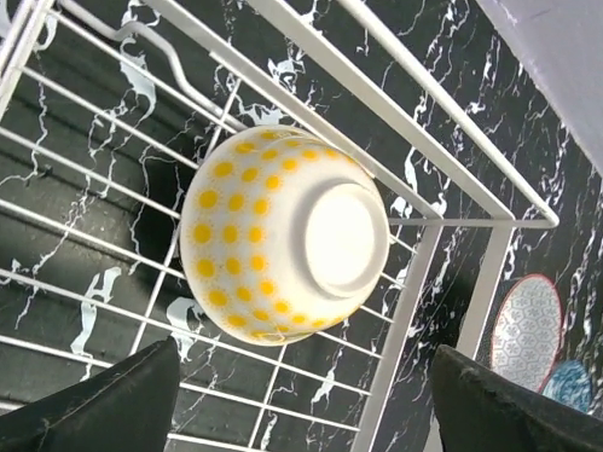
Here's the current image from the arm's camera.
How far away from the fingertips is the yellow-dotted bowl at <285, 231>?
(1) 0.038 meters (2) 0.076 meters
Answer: (2)
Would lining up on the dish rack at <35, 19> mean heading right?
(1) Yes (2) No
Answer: (2)
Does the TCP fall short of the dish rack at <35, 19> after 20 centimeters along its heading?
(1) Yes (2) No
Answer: (2)
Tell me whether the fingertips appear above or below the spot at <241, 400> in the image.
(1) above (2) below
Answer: (1)
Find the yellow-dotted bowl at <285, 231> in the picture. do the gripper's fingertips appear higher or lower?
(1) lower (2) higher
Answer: (1)
